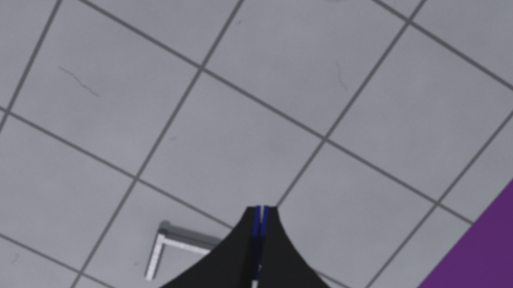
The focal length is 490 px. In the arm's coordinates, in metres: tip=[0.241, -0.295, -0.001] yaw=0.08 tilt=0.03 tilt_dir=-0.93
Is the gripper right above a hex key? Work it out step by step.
Hex key: at (174, 241)
Going straight down, the gripper lands at: (271, 132)
Gap right in the image ≈ -0.043 m
Gap up in the image ≈ -0.051 m
Image right, in the arm's axes = (cos(yaw), sin(yaw)) = (cos(0.08), sin(0.08)) = (0.997, 0.080)
Image up, in the arm's axes = (-sin(yaw), cos(yaw)) = (-0.080, 0.997)
Move = gap right * image right + gap up * image up = -0.043 * (0.997, 0.080) + (-0.051) * (-0.080, 0.997) = (-0.039, -0.054) m
New position = tip + move = (0.241, -0.295) + (-0.039, -0.054) = (0.202, -0.349) m
Distance to move = sqrt((-0.039)^2 + (-0.054)^2) = 0.067 m
Lined up (within 0.02 m)? 0.067 >= 0.02, so no
